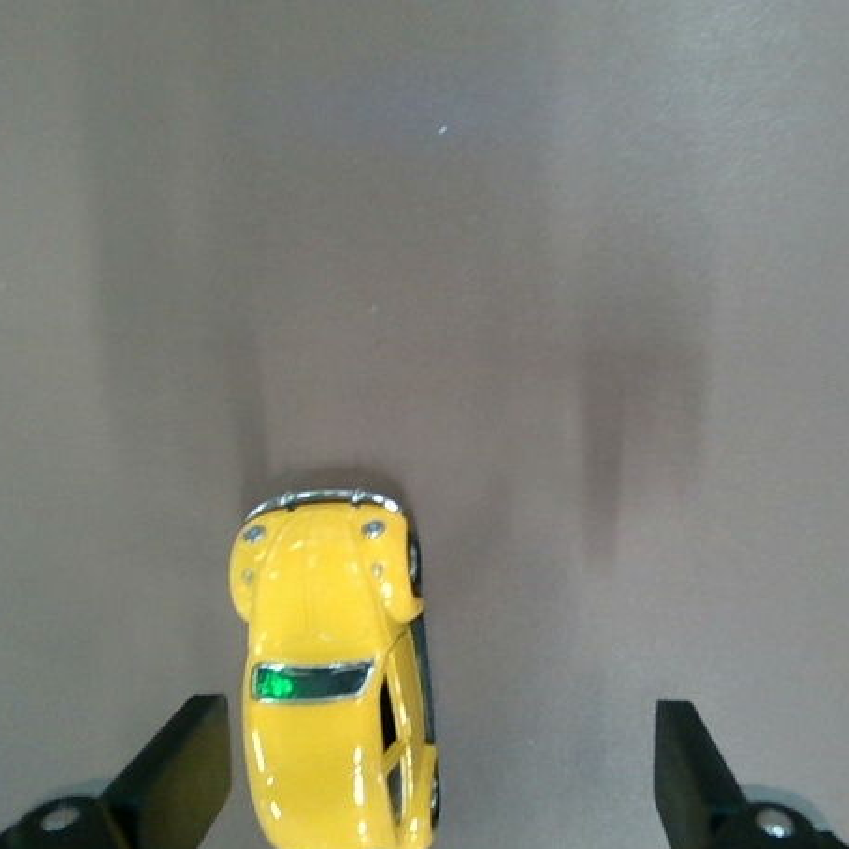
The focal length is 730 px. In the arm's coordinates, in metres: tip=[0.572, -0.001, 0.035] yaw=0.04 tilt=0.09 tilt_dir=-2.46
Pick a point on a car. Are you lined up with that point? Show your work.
Car: pixel (333, 702)
Where the gripper would land: (465, 644)
Error right in the picture ≈ -0.028 m
Error up in the picture ≈ 0.001 m
Picture right, in the arm's axes = (cos(yaw), sin(yaw)) = (cos(0.04), sin(0.04)) = (0.999, 0.040)
Picture up, in the arm's axes = (-sin(yaw), cos(yaw)) = (-0.040, 0.999)
Move = error right · picture right + error up · picture up = -0.028 · (0.999, 0.040) + 0.001 · (-0.040, 0.999) = (-0.028, 0.000) m
New position = tip + move = (0.572, -0.001) + (-0.028, 0.000) = (0.544, -0.001) m
Length of the move = √((-0.028)² + 0.000²) = 0.028 m
Lined up (within 0.02 m)? 0.028 ≥ 0.02, so no
